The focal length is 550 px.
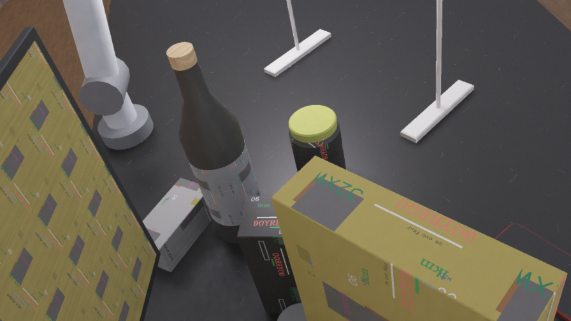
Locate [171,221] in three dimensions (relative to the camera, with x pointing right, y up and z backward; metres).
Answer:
(-0.158, -0.085, -0.769)

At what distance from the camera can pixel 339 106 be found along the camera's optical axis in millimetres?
966

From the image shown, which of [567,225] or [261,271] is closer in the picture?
[261,271]

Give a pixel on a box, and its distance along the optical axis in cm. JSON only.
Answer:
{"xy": [178, 221], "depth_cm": 76.7}

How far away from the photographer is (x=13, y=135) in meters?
0.42

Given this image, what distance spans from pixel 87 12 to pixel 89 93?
0.464 ft

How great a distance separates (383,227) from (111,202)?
306 millimetres

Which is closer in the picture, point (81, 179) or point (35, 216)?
point (35, 216)

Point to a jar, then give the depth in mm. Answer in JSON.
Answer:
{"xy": [315, 136], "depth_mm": 752}

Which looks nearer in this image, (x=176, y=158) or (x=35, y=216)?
(x=35, y=216)

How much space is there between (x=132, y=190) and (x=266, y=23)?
508 millimetres

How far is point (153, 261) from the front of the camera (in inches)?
25.53

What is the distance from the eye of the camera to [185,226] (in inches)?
30.53

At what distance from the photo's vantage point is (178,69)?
0.61 meters

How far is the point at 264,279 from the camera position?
645 mm

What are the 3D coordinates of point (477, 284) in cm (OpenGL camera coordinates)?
(11.4, -7.4, -33.0)

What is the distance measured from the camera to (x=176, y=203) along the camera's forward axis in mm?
794

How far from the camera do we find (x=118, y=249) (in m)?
0.56

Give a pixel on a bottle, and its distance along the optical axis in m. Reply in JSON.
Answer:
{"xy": [213, 145], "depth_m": 0.660}

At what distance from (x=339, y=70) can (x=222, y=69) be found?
0.785 feet
